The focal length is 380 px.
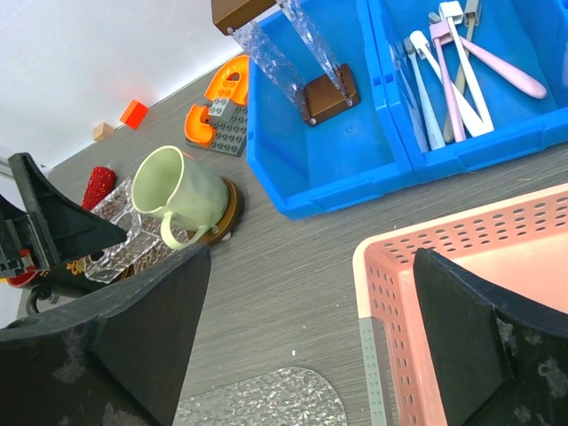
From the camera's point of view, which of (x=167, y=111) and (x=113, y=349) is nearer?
(x=113, y=349)

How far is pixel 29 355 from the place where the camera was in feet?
0.205

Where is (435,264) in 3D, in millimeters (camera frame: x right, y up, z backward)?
(49, -17, -121)

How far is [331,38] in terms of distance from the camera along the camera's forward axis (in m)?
0.481

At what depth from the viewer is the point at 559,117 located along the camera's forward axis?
0.295 metres

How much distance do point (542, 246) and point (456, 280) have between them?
0.897 feet

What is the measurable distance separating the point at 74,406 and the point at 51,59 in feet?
2.566

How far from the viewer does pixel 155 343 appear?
0.351 ft

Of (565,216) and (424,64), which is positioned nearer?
(565,216)

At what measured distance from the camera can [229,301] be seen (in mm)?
486

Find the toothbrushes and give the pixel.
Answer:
(462, 74)

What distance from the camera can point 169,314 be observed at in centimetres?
11.7

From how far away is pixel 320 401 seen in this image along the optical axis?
14.82 inches

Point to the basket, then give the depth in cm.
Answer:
(489, 231), 30.2 cm

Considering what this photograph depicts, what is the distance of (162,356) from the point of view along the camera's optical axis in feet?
0.366

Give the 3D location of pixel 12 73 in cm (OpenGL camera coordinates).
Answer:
(-47.6, 24.7, -71.5)

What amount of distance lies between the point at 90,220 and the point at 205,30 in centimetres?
42.8

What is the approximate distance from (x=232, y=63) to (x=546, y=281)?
0.533 m

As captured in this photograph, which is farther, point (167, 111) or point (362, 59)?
point (167, 111)
